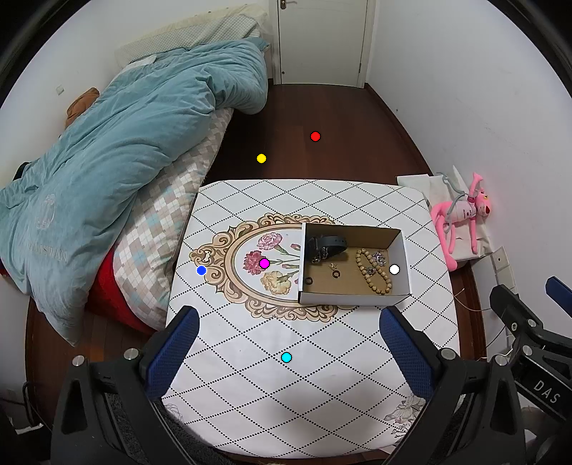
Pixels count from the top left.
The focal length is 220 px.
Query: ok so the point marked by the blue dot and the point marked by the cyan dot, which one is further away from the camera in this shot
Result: The point marked by the blue dot.
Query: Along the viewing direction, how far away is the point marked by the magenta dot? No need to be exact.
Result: 40 cm.
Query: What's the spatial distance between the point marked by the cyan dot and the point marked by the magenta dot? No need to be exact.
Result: 17 cm.
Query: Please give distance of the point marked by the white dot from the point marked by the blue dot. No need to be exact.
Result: 36 cm.
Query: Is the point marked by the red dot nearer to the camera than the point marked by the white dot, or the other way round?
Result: The point marked by the white dot.
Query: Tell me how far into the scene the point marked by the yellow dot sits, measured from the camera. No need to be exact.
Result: 120 cm.
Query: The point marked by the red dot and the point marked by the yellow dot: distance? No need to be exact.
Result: 41 cm.
